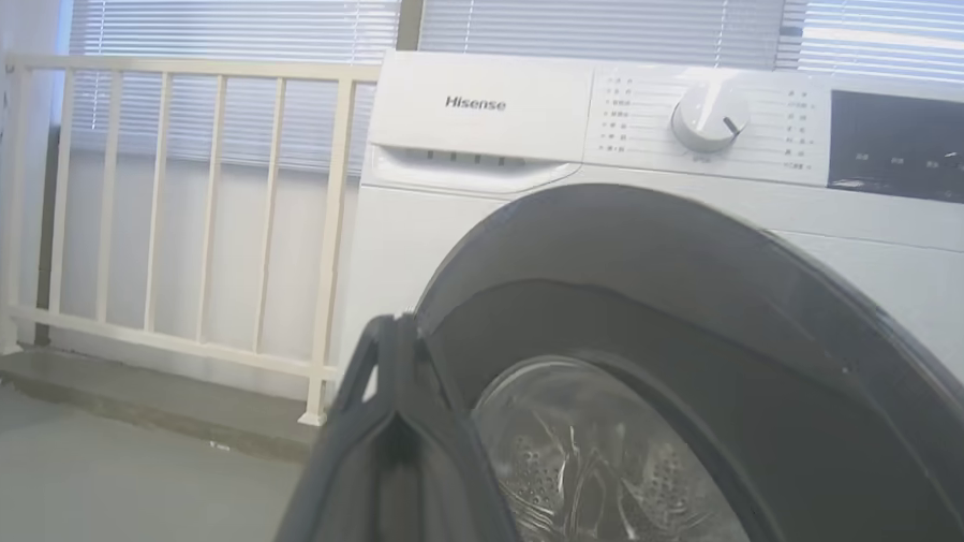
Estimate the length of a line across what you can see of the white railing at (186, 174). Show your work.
Actual size ≈ 77.2 cm
Edge pixels: (176, 352), (193, 60)
Size in pixels = √((193 - 176)² + (352 - 60)²) = 292 px
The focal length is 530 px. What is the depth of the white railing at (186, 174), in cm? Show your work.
Distance from the camera = focal length × actual size / size in pixels = 530 × 77.2 / 292 = 140.1 cm
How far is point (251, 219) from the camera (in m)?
1.356
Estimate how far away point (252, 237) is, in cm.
135.6
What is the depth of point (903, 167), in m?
0.381
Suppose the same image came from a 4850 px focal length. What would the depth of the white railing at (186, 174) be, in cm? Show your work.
Distance from the camera = focal length × actual size / size in pixels = 4850 × 77.2 / 292 = 1282.3 cm
